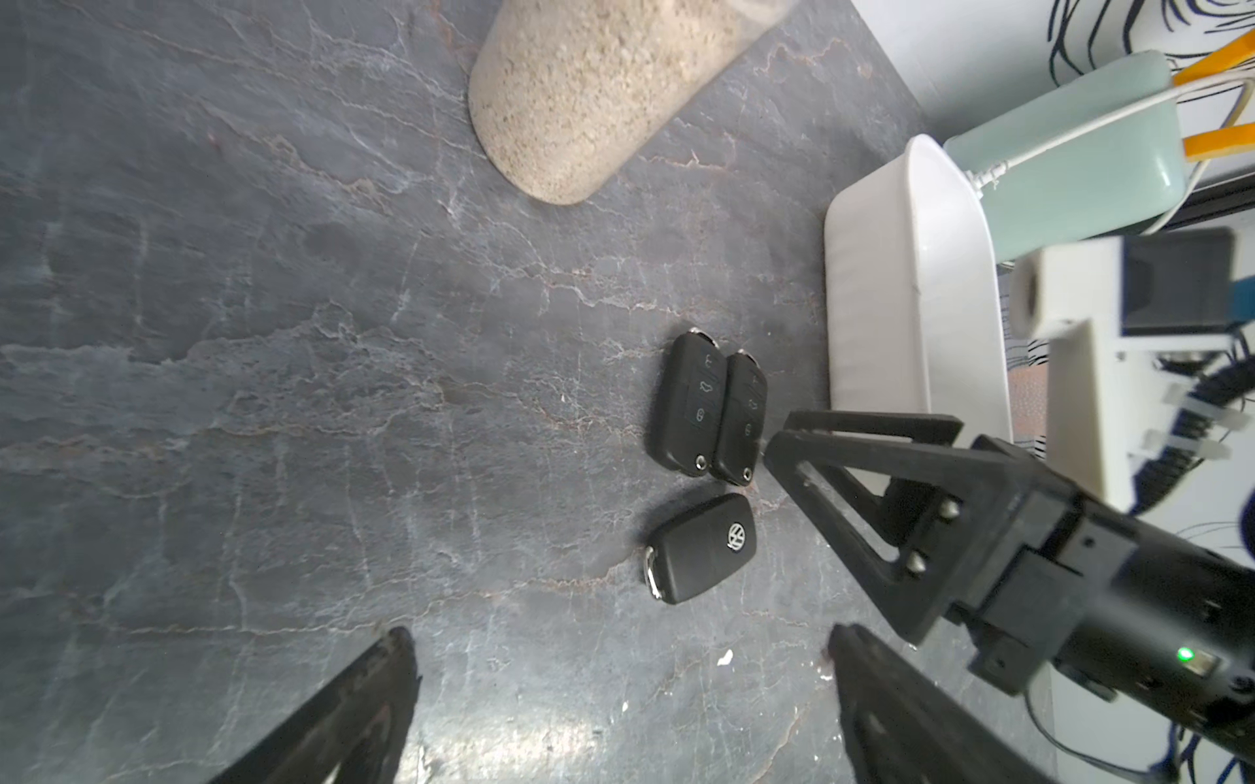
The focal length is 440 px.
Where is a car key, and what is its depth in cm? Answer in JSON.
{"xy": [703, 545], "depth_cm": 20.1}
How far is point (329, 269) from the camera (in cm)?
14.0
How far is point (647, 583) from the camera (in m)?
0.198
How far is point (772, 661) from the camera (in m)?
0.247
